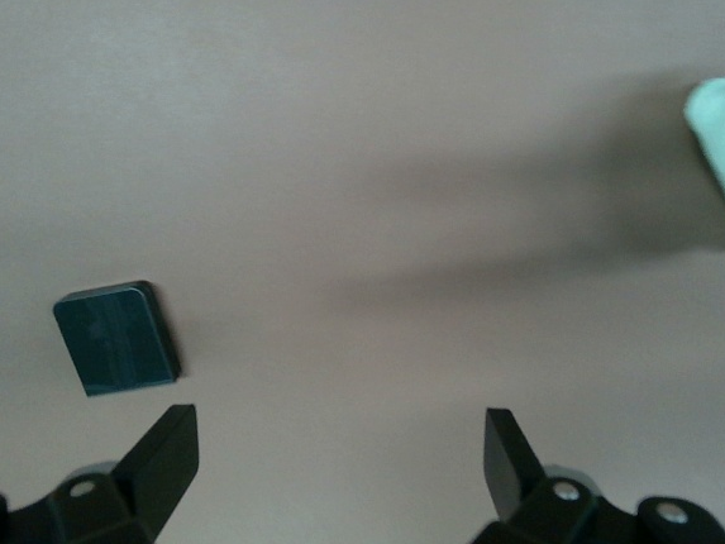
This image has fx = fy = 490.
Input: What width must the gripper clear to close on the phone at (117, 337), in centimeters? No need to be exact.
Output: 8 cm
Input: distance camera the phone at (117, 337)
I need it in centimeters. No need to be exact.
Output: 37 cm
